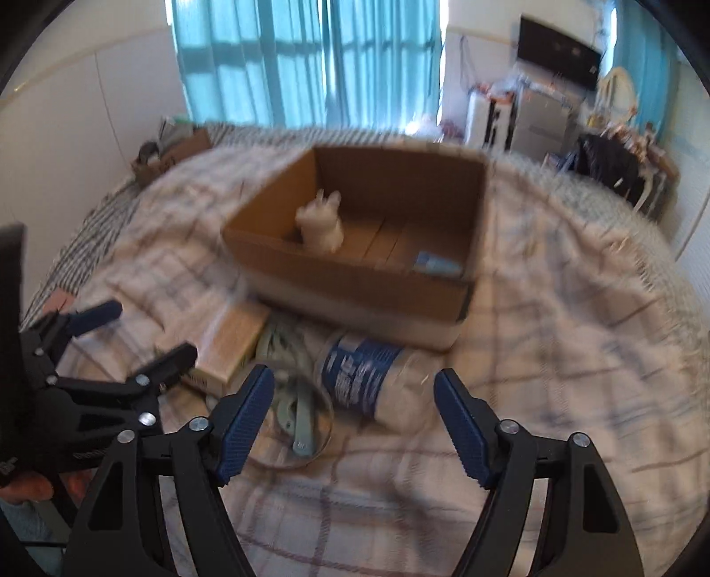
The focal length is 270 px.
Report the depth value at the point at (410, 261). Measure in mm.
311

Report the depth value at the point at (569, 183). Measure in mm.
418

Report the depth value at the point at (553, 393). Measure in mm.
162

Report the depth value at the point at (198, 226). Measure in mm.
308

Report the depth value at the point at (290, 525). Measure in mm.
124

Report the depth value at the point at (323, 521). Measure in mm.
125

